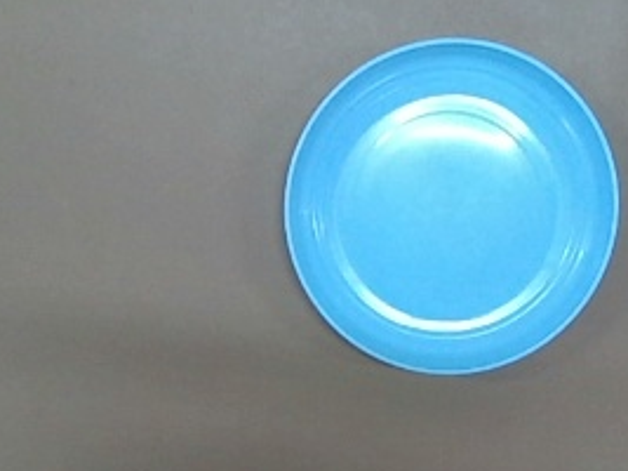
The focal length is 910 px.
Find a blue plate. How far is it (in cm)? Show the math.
Position in the image: (450, 180)
Opposite edges: (285, 207), (617, 207)
Apparent span = 617 - 285 = 332 px
Real span ≈ 19.8 cm
Depth = focal length * real span / apparent span = 910 * 19.8 / 332 = 54.3 cm
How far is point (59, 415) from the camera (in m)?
0.580
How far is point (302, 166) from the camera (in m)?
0.537
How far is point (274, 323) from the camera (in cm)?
57.1
